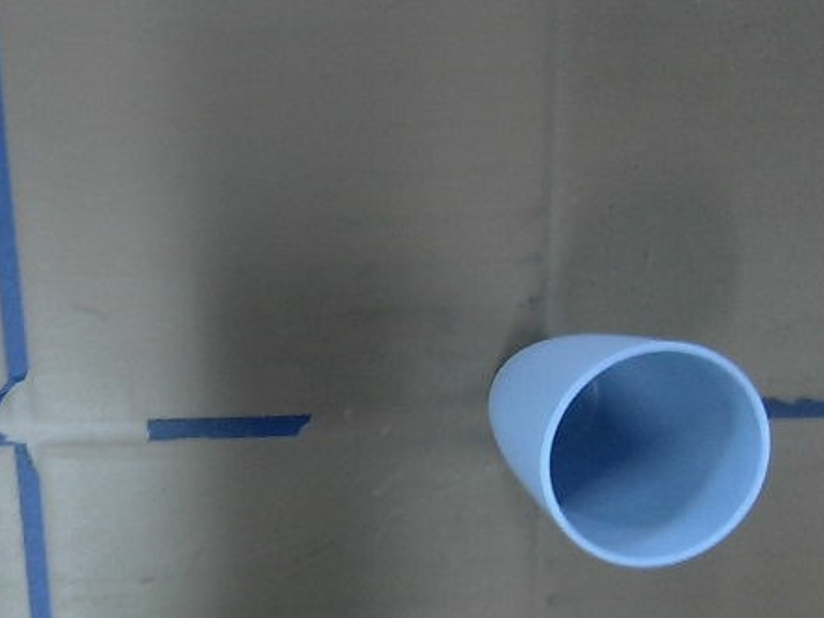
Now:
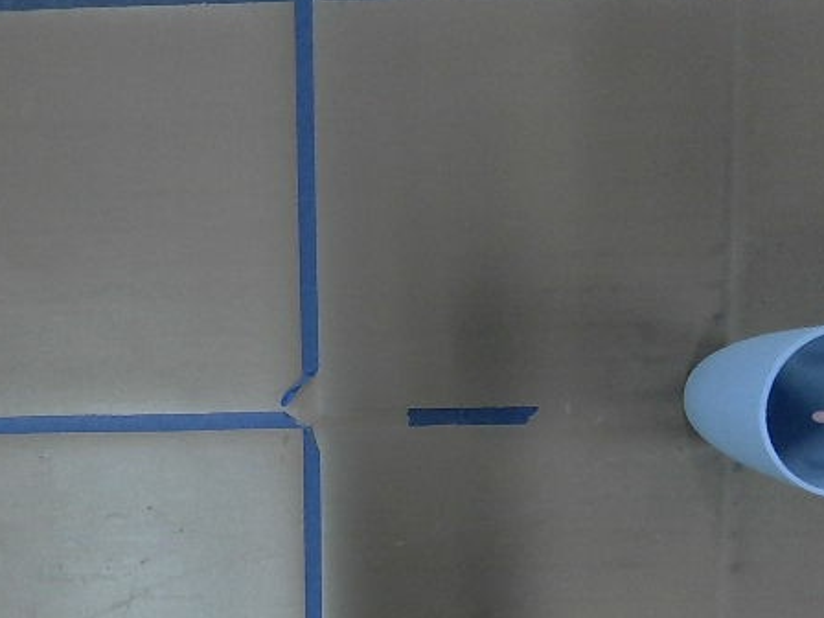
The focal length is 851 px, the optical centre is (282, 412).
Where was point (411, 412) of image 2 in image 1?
[151, 424]
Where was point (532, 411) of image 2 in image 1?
[303, 420]
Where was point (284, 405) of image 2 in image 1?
out of view
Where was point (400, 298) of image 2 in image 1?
[128, 279]
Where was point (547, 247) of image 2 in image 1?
[317, 211]
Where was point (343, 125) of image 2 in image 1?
[36, 43]
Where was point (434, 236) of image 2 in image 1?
[169, 196]
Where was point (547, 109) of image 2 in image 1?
[312, 21]
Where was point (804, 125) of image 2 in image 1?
[651, 47]
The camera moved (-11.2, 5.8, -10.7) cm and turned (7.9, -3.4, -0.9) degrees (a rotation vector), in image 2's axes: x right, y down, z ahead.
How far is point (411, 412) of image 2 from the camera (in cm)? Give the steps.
In image 1: (151, 424)
Lens distortion: small
Corrected for the turn = (151, 424) rotated by (-7.9, 3.4, 0.9) degrees = (200, 540)
Parallax in x = 200 - 411 = -211 px
Pixels from centre = 200 - 282 = -82 px
Depth = (focal length · move right - pixels from centre · move ahead) / parallax = (851 · (-11.2) - (-82) · (-10.7)) / (-211) = (-9531.2 - 877.4) / (-211) = -10408.6 / (-211) = 49.3 cm
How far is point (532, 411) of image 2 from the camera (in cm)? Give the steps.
In image 1: (303, 420)
Lens distortion: small
Corrected for the turn = (303, 420) rotated by (-7.9, 3.4, 0.9) degrees = (353, 539)
Parallax in x = 353 - 532 = -179 px
Pixels from centre = 353 - 282 = 71 px
Depth = (focal length · move right - pixels from centre · move ahead) / parallax = (851 · (-11.2) - 71 · (-10.7)) / (-179) = (-9531.2 - (-759.7)) / (-179) = -8771.5 / (-179) = 49.0 cm
